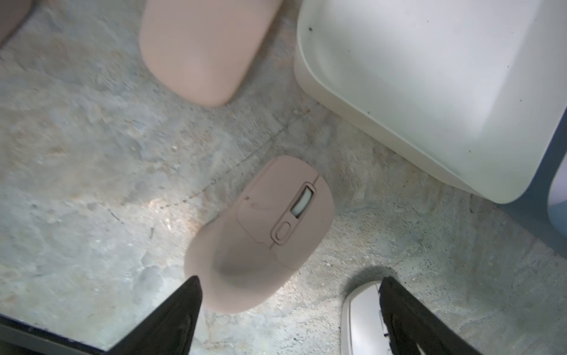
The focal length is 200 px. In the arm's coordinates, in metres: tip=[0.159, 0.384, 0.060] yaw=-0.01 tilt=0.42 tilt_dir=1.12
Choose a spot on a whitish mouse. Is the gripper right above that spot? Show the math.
Whitish mouse: at (361, 319)
Where the gripper would land: (274, 242)
Error right in the image ≈ 0.063 m
Error up in the image ≈ -0.052 m
Image right, in the arm's axes = (cos(yaw), sin(yaw)) = (cos(-0.01), sin(-0.01)) = (1.000, -0.010)
Image up, in the arm's axes = (-sin(yaw), cos(yaw)) = (0.010, 1.000)
Move = error right × image right + error up × image up = 0.063 × (1.000, -0.010) + (-0.052) × (0.010, 1.000) = (0.062, -0.053) m
New position = tip + move = (0.159, 0.384) + (0.062, -0.053) = (0.221, 0.331) m
Length of the move = √(0.062² + (-0.053)²) = 0.082 m
Lined up (within 0.02 m)? 0.082 ≥ 0.02, so no
